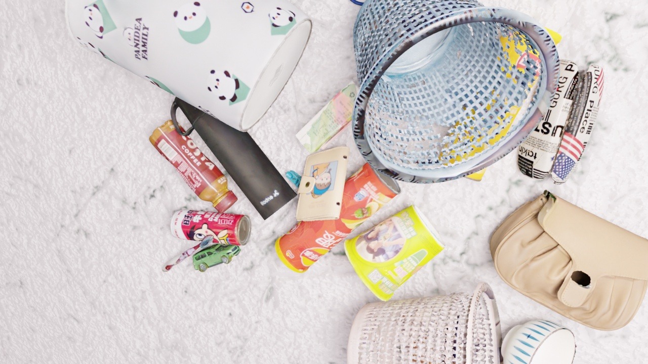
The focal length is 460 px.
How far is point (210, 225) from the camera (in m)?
0.783
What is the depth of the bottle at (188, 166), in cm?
78.6
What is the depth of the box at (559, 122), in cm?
62.5
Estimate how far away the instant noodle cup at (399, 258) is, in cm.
70.5
